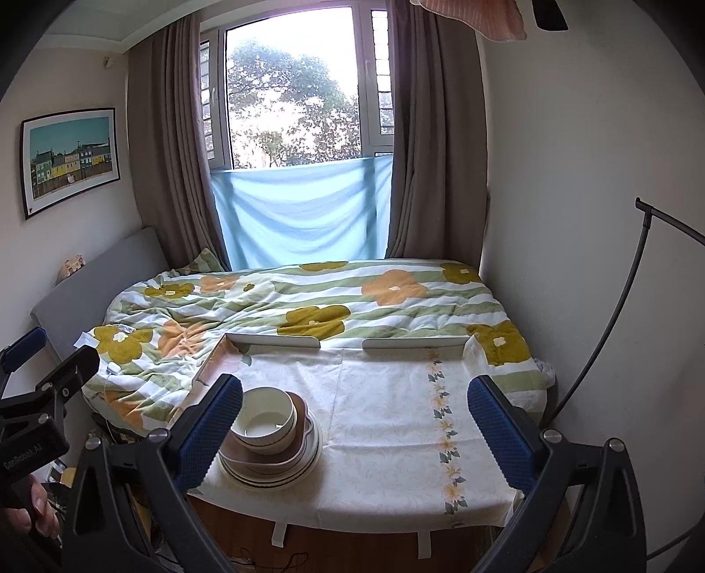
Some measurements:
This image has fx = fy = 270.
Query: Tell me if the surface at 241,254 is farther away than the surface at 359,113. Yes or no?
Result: yes
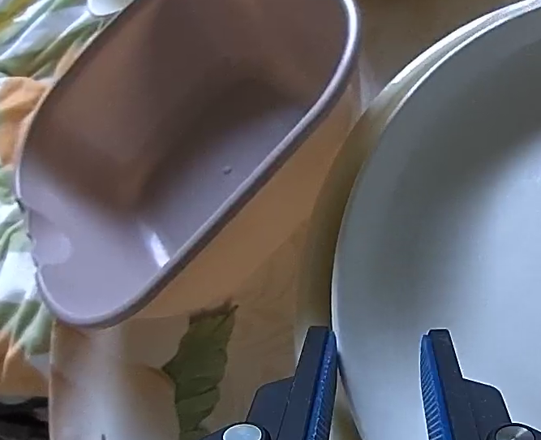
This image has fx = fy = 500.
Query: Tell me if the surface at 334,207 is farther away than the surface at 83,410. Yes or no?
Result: no
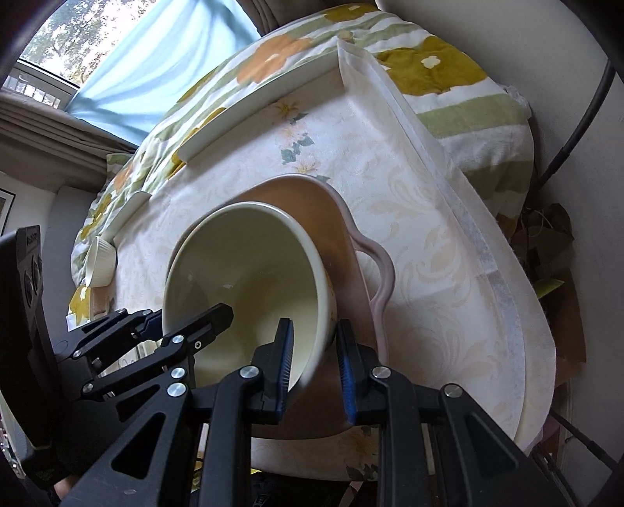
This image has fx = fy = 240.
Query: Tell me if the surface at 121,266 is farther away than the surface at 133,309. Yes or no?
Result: yes
